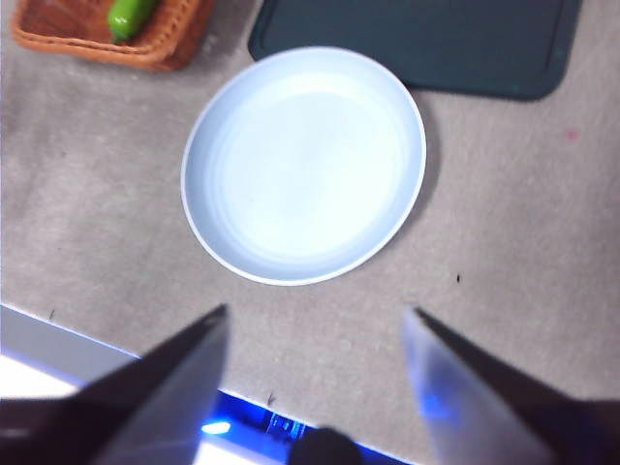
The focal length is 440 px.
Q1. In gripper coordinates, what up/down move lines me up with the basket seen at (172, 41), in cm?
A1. 8.7 up

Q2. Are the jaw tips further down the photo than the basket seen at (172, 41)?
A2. yes

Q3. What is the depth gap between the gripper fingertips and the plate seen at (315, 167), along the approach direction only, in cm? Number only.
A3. 25.4

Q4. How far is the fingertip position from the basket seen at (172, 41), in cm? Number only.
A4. 32.2

